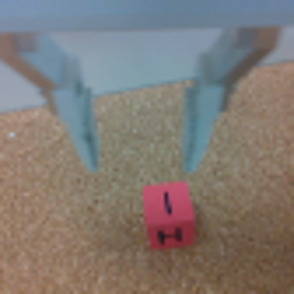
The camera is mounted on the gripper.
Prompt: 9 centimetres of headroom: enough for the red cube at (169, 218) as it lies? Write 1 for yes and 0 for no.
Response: 1

